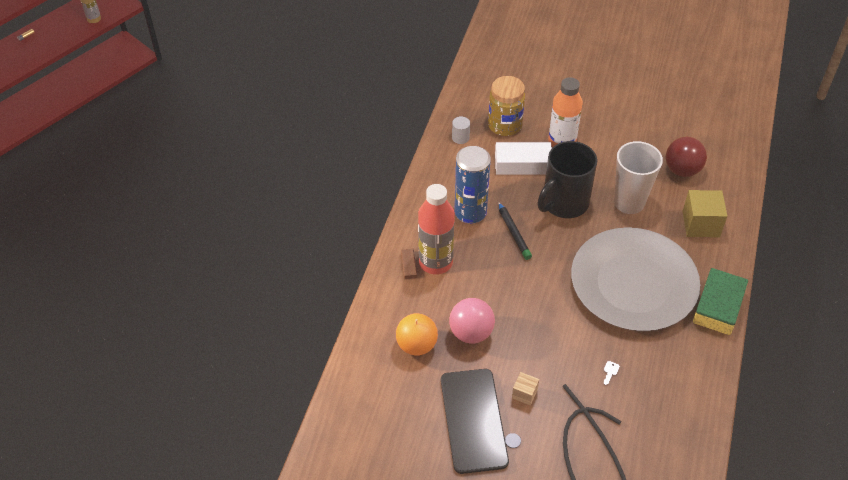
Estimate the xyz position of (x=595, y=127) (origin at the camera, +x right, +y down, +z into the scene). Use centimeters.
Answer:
(30.0, -19.7, 181.9)

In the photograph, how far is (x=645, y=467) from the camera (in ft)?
4.651

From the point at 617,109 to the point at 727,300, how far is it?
0.451 m

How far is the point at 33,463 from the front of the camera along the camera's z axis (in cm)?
244.3

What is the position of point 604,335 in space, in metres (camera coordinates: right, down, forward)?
(0.269, 0.142, 1.550)

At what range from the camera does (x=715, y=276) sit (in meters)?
1.577

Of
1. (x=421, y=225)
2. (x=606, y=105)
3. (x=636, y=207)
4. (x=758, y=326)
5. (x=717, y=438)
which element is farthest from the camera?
(x=758, y=326)

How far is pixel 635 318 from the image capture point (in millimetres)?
1557

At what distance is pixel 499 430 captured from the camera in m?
1.444

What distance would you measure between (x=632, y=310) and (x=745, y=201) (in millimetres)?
307

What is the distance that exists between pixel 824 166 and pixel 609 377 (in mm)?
1808

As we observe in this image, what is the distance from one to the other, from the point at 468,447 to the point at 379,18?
225.9 cm

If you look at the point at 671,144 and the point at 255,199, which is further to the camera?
the point at 255,199

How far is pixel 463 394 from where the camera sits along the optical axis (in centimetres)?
148.0

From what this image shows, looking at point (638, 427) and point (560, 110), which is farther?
point (560, 110)

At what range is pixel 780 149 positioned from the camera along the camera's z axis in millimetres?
3060

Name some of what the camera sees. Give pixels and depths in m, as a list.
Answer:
- ball (686, 156): 1.697 m

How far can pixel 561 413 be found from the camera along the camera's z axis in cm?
146.9
